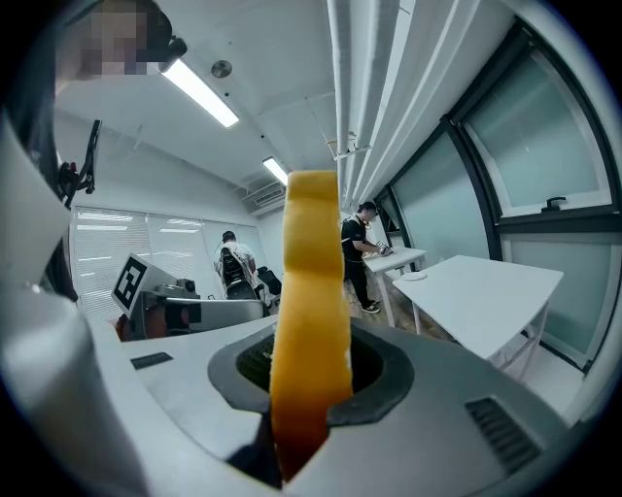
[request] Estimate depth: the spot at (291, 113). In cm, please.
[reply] 188.2
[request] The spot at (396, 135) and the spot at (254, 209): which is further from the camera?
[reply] spot at (254, 209)
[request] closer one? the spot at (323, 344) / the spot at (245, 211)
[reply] spot at (323, 344)
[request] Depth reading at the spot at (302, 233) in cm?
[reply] 6.8
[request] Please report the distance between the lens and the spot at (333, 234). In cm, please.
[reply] 6.9
